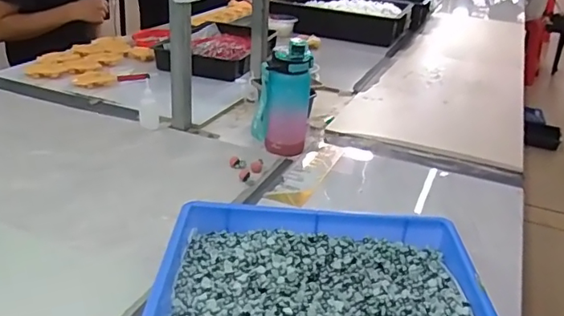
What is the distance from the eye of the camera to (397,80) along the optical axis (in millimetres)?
1547

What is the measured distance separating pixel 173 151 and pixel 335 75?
2.571ft

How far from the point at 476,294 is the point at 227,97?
812mm

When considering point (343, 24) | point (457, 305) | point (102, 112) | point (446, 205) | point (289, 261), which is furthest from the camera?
point (343, 24)

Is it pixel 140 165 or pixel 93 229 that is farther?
pixel 140 165

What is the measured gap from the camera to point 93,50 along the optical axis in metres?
1.500

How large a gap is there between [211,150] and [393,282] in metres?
0.451

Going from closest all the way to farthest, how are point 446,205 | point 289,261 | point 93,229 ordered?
point 289,261 → point 93,229 → point 446,205

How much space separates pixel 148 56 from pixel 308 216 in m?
0.963

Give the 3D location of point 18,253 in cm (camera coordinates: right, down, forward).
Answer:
(-36.6, 13.3, 72.8)

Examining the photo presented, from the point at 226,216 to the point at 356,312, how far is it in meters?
0.218

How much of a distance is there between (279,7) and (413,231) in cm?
134.7

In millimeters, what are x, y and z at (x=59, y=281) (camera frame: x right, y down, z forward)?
(-302, 168, 711)

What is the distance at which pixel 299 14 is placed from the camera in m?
1.911

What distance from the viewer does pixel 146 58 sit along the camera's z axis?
1506 millimetres

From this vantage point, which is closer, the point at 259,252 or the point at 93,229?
the point at 259,252

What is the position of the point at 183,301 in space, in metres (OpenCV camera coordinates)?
(-0.111, 0.163, 0.593)

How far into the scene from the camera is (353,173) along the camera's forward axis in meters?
0.959

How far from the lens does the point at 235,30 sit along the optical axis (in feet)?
5.928

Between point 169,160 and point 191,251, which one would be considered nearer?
point 191,251

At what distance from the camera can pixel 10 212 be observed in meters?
0.793

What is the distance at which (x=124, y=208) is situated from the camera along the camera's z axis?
809mm

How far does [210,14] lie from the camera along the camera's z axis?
6.688 feet
